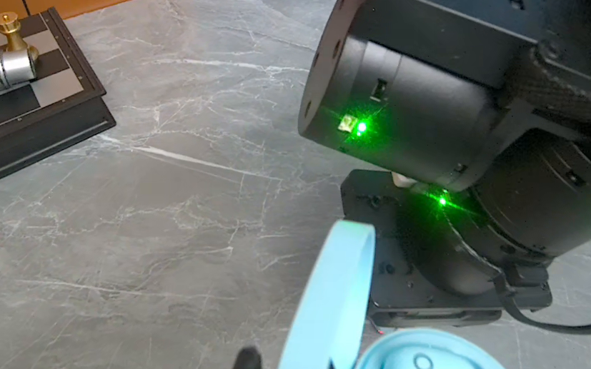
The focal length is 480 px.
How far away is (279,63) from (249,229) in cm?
19.0

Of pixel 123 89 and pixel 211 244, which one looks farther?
pixel 123 89

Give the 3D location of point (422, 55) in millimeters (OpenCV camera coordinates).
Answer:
(36, -35, 132)

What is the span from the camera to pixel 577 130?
0.139 metres

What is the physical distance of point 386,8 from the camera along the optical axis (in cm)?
12.5

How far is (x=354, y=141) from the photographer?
0.151 meters

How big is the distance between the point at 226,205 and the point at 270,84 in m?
0.141

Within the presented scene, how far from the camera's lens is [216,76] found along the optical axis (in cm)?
47.7

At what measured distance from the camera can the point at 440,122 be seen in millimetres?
144

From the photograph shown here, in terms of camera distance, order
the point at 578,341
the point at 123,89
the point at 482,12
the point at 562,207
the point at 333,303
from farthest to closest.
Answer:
the point at 123,89
the point at 578,341
the point at 562,207
the point at 482,12
the point at 333,303

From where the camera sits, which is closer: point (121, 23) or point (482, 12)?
point (482, 12)

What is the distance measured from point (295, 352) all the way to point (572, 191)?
11.2cm

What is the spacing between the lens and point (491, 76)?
0.135 m

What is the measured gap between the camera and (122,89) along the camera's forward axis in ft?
1.515

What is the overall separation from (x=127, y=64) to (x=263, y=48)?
14.3 centimetres

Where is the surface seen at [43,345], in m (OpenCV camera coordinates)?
(-0.160, 0.092, 0.321)

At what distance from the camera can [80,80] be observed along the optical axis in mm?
414

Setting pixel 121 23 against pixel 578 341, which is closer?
pixel 578 341

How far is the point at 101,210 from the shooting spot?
1.247 feet

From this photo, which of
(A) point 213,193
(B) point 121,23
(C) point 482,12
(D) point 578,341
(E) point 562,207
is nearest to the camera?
(C) point 482,12

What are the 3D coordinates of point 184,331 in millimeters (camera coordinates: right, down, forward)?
(-72, 85, 328)

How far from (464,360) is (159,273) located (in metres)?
0.267

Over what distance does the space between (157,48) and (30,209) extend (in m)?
0.206
